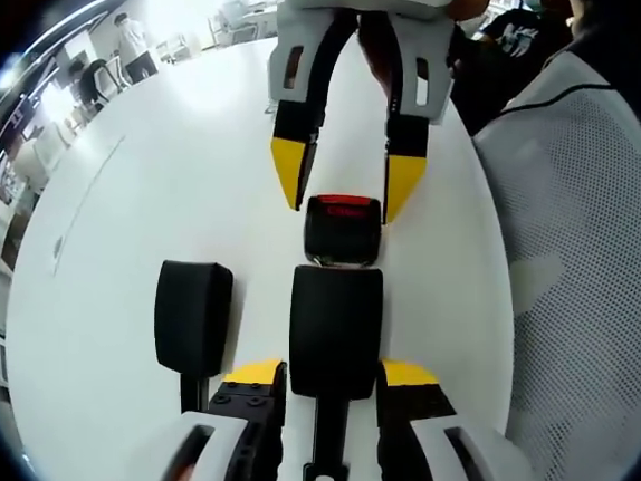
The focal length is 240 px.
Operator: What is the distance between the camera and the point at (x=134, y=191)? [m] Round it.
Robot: 0.22 m
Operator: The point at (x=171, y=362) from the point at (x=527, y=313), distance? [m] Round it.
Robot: 0.27 m
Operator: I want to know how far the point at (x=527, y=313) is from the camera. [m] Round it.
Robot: 0.14 m
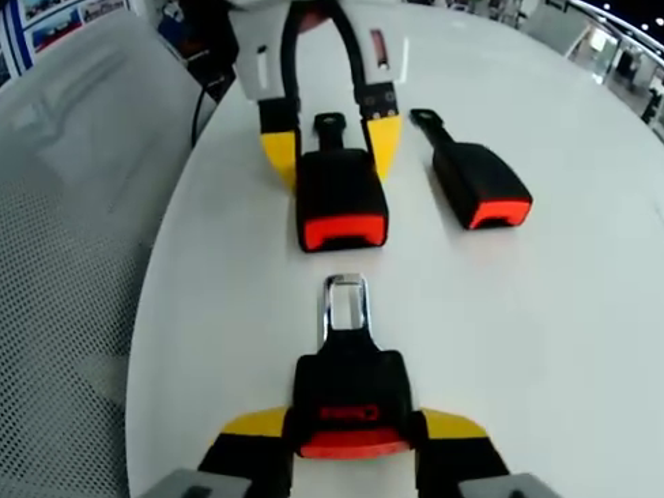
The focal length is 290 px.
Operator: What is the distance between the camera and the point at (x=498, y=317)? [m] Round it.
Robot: 0.14 m
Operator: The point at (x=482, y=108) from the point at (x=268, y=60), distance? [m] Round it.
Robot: 0.25 m
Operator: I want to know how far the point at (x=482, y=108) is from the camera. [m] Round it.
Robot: 0.27 m
